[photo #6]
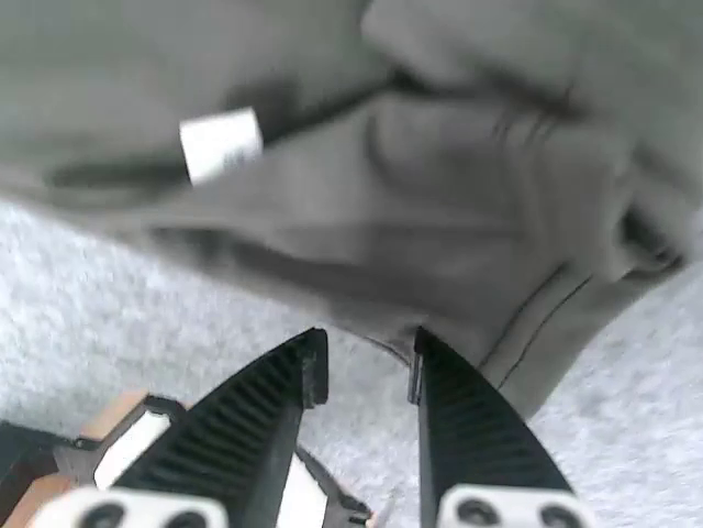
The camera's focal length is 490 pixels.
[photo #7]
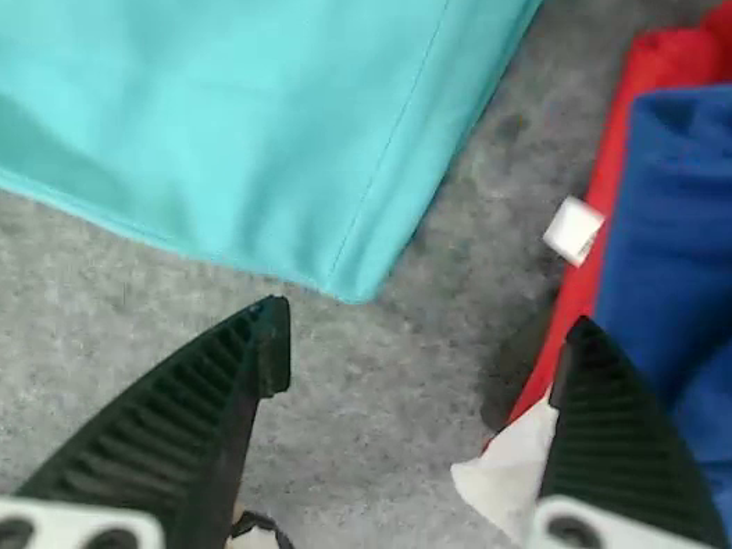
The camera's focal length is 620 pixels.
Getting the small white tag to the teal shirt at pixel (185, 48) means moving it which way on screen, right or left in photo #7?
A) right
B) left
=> B
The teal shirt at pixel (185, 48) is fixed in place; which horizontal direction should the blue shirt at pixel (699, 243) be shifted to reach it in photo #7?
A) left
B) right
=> A
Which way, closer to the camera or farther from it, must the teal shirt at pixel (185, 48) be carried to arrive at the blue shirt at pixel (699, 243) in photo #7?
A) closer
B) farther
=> A
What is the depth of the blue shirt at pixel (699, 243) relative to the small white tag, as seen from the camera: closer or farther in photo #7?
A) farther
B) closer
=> B
